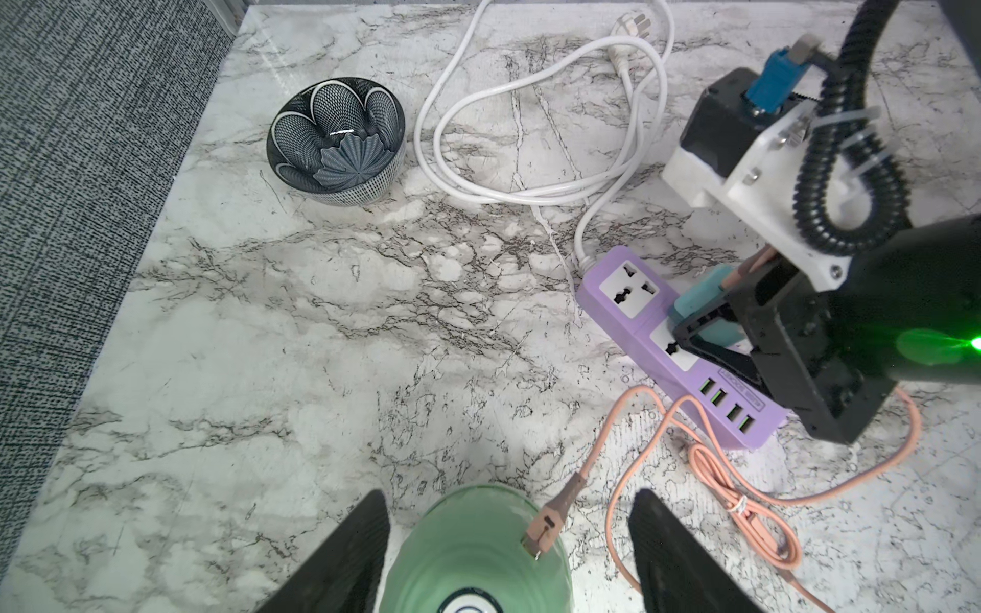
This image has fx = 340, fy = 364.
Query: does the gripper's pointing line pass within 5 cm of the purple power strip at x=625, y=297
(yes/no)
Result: No.
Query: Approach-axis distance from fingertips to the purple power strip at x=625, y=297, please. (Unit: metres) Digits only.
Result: 0.170
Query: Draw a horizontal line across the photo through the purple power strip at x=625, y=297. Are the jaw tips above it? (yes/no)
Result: No.
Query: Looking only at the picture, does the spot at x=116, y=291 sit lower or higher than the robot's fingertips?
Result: Higher.
